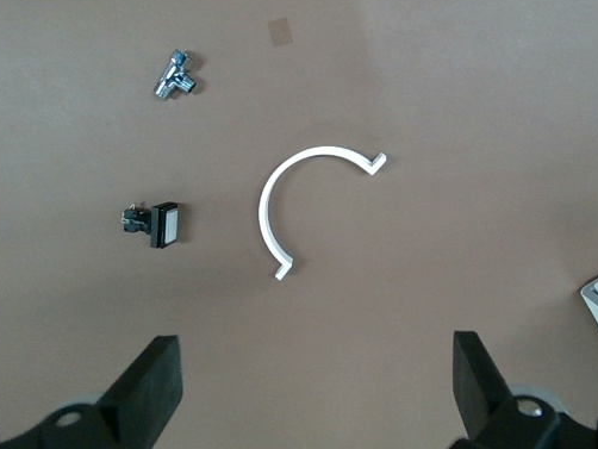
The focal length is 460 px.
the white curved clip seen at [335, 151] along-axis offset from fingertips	39 centimeters
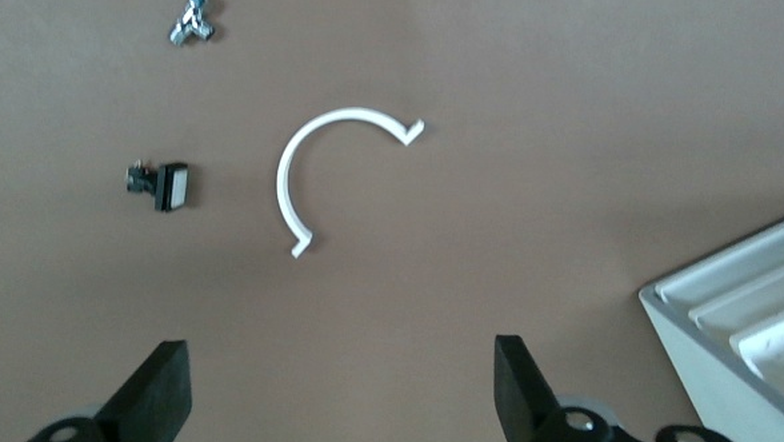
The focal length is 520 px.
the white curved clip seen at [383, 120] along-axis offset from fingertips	39 centimeters
